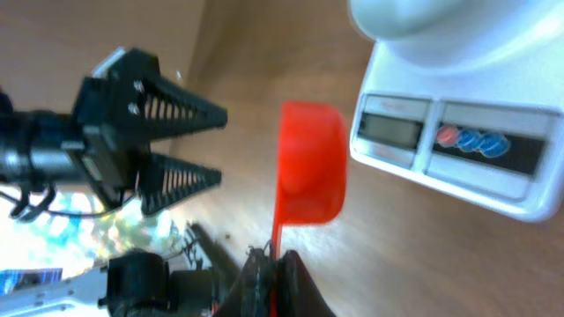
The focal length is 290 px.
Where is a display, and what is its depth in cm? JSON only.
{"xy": [392, 131], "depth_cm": 24.1}
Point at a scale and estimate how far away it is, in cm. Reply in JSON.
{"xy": [459, 122], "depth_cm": 19.6}
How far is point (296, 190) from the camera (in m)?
0.094
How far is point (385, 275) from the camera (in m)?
0.244
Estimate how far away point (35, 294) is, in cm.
32.6
